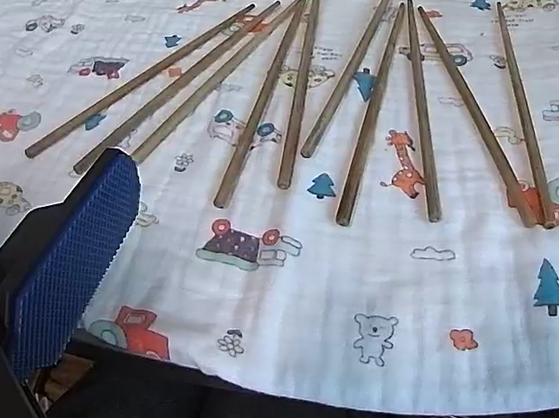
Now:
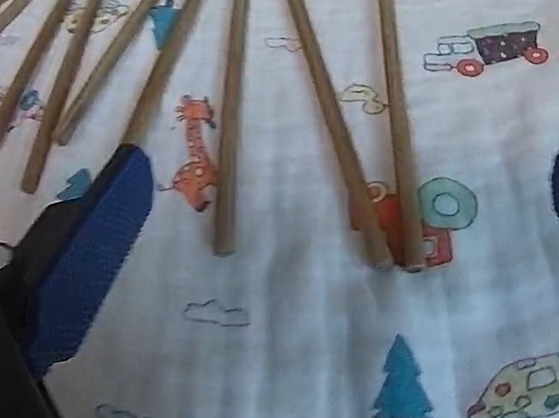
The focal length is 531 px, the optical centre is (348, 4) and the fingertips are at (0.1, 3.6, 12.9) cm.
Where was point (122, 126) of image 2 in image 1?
[351, 148]
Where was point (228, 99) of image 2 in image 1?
[422, 133]
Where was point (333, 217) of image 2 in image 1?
[498, 200]
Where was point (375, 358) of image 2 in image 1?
[532, 272]
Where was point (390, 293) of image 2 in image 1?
[537, 239]
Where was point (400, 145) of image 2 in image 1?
[534, 160]
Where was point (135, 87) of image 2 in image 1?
[354, 124]
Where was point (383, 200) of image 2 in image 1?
[527, 190]
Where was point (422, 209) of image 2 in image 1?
[551, 195]
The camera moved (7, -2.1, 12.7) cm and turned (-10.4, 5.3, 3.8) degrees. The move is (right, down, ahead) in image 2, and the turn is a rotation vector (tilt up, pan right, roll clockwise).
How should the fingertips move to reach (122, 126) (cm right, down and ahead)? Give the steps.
Same point in image 1: (351, 148)
Lens distortion: too large to triangulate
Estimated depth ≈ 20.7 cm
Right of the camera ≈ -9.6 cm
Down from the camera ≈ 5.2 cm
Offset = (right, down, depth) - fingertips = (-9.6, 5.2, 20.7) - (0.1, 3.6, 12.9) = (-9.7, 1.6, 7.8) cm
Is that point where the fingertips would close? no
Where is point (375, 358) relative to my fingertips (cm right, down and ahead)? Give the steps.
Same point in image 1: (532, 272)
Lens distortion: significant, but it mostly cancels in the depth
Corrected for the turn = (532, 272) rotated by (10.4, -5.3, -3.8) degrees = (481, 145)
Shift in y = 145 - 358 = -213 px
Pixels from centre = 145 - 4 = 141 px
Depth = (focal length * move down - pixels from centre * move ahead) / shift = (531 * (-2.1) - 141 * 12.7) / (-213) = (-1115.1 - 1790.7) / (-213) = -2905.8 / (-213) = 13.6 cm
Right of the camera ≈ 0.8 cm
Down from the camera ≈ 10.8 cm
Offset = (right, down, depth) - fingertips = (0.8, 10.8, 13.6) - (0.1, 3.6, 12.9) = (0.7, 7.2, 0.7) cm
Is that point where the fingertips would close? no
